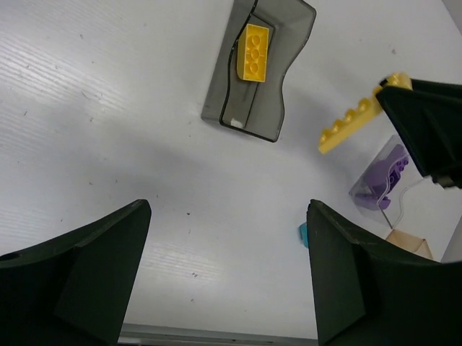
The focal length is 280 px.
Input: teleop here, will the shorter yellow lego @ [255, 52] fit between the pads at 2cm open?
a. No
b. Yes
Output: a
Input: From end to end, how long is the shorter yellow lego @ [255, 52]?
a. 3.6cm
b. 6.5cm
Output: b
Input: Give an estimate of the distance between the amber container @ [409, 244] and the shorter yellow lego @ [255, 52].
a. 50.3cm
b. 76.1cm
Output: a
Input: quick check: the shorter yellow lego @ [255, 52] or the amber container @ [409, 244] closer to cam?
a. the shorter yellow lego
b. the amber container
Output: a
